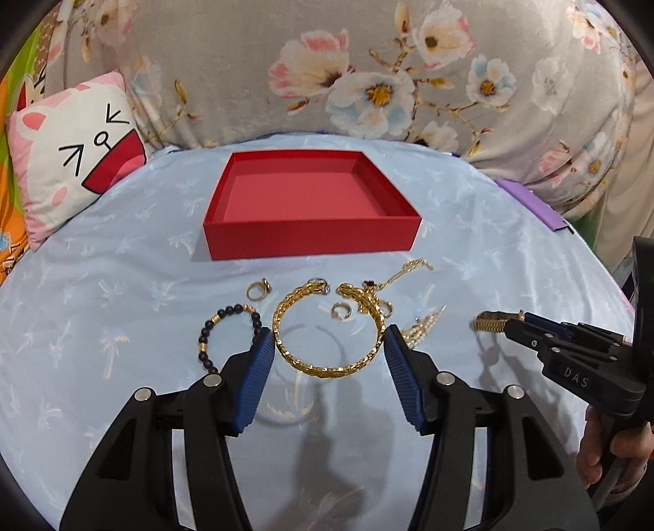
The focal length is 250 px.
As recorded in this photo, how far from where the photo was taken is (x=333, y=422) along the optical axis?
0.498 ft

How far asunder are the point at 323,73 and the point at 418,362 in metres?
0.594

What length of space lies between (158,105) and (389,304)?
2.204 ft

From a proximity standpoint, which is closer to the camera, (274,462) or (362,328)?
(274,462)

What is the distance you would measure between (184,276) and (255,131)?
47.0 centimetres

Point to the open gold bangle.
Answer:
(327, 331)

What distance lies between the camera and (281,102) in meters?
0.495

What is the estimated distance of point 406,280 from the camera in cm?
26.6

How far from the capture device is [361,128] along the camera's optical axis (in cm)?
57.5

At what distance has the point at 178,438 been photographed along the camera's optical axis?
122 mm

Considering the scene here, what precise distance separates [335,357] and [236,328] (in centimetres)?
8.8

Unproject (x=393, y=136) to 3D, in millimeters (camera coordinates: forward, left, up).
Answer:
(599, -180, 349)

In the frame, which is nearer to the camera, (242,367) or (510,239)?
(242,367)

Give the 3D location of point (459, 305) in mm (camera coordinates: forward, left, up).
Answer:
(244, -143, -43)

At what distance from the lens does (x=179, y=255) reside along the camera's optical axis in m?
0.259

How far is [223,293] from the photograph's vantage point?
8.90 inches

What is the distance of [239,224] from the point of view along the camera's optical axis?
0.233 meters

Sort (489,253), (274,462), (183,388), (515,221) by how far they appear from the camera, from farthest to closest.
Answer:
(515,221), (489,253), (183,388), (274,462)
